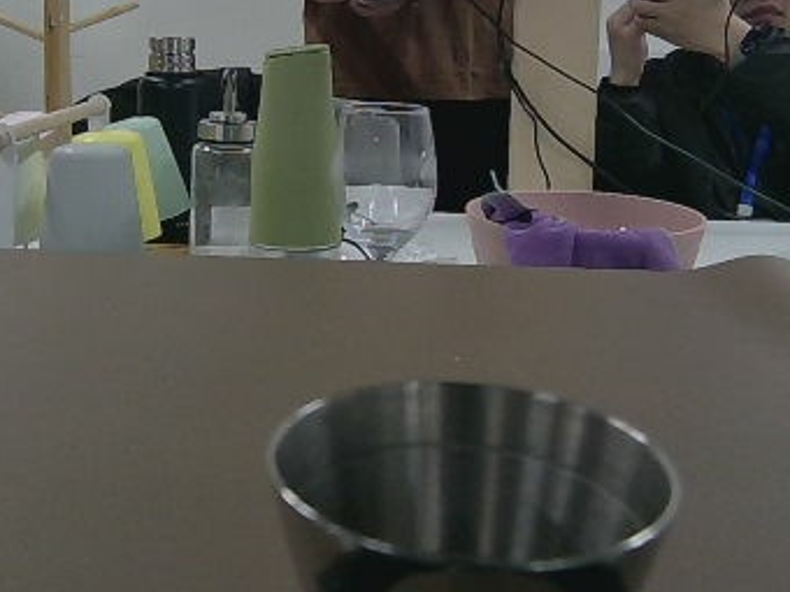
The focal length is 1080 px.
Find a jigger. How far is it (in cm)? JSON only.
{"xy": [472, 525], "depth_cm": 14.0}
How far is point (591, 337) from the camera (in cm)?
54.8
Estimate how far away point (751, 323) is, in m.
0.576
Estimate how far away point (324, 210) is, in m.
0.803
